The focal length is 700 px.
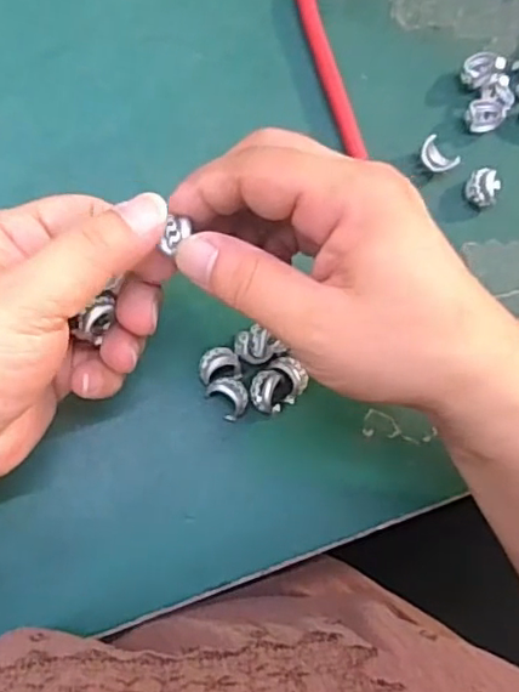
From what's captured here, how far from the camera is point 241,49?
344 millimetres

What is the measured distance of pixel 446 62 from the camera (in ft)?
1.18

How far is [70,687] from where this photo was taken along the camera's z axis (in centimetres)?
19.1

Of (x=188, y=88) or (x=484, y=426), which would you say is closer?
(x=484, y=426)

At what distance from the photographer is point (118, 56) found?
13.01 inches

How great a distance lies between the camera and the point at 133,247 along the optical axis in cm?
21.8

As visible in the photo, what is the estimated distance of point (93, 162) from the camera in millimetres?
316

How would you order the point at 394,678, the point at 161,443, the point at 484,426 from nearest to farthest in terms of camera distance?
1. the point at 394,678
2. the point at 484,426
3. the point at 161,443

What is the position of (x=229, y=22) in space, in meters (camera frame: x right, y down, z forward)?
(-0.015, -0.152, 0.345)

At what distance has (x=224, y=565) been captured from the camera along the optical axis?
0.28m

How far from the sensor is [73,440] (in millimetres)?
285

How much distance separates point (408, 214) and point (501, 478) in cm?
9.6

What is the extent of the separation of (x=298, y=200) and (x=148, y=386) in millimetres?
114

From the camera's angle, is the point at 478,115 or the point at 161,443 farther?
the point at 478,115

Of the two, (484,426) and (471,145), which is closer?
(484,426)

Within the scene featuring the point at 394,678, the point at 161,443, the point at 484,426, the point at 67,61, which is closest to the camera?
the point at 394,678

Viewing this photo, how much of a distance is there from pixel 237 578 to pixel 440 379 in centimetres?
12.7

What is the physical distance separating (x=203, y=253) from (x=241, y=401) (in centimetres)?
8.3

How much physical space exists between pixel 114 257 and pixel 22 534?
130 mm

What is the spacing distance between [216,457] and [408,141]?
0.17 meters

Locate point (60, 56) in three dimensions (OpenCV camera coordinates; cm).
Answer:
(-9.2, -13.1, 32.4)

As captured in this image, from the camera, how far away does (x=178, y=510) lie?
0.29 m

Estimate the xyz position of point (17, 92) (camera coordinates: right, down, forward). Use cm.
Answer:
(-10.9, -11.3, 31.6)
